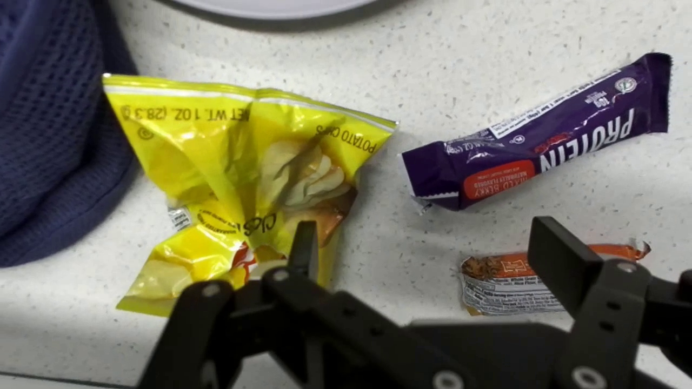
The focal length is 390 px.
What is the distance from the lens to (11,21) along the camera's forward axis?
13.7 cm

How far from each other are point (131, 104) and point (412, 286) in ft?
0.673

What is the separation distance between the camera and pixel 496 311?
0.858 ft

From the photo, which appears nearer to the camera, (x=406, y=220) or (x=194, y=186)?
(x=194, y=186)

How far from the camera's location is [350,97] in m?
0.217

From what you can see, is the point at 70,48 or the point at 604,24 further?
the point at 604,24

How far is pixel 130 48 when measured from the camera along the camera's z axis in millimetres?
202

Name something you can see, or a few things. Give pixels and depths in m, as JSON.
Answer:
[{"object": "purple bar", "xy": [540, 146], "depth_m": 0.204}, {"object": "orange bar", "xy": [502, 286], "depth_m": 0.251}, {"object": "yellow chip bag", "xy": [227, 156], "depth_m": 0.178}]

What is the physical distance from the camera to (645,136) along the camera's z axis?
23.5 cm

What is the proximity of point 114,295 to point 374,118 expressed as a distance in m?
0.218

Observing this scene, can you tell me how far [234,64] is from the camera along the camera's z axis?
207 mm

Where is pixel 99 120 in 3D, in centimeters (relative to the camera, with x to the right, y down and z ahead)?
(-11.6, -3.2, 18.3)

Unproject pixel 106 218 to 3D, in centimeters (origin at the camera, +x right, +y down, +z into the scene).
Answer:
(-15.1, 1.7, 24.4)

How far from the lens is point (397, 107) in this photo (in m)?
0.221

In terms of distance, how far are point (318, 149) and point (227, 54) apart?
6.8cm

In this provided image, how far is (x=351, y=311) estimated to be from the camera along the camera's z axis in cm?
9.0

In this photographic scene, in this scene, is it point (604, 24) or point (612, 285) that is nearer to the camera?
point (612, 285)

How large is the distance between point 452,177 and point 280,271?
0.419ft
